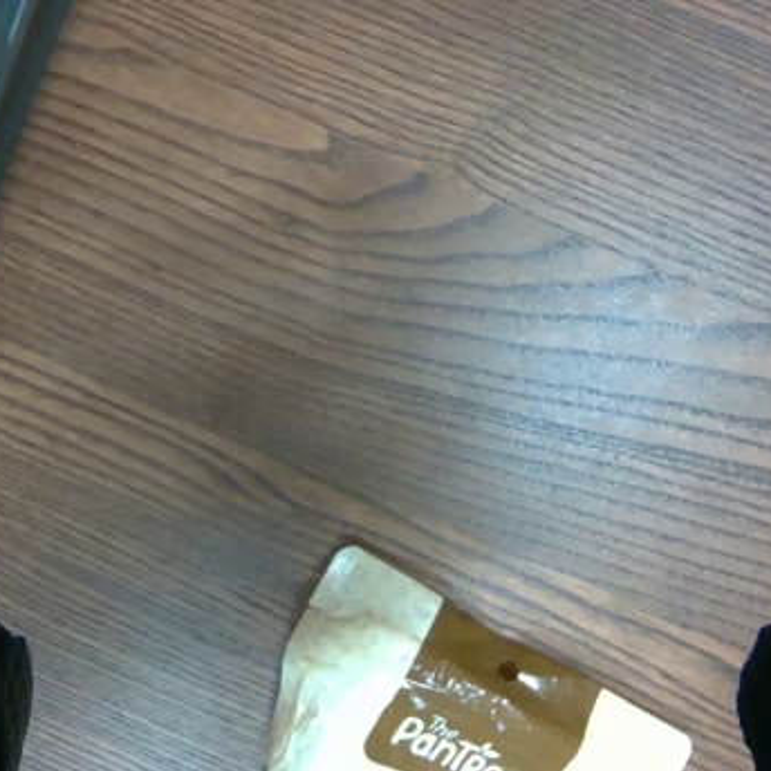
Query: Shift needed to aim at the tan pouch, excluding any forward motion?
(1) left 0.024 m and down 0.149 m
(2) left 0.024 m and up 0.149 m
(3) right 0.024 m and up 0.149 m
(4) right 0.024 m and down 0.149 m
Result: (4) right 0.024 m and down 0.149 m
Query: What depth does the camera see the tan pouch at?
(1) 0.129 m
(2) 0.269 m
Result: (2) 0.269 m
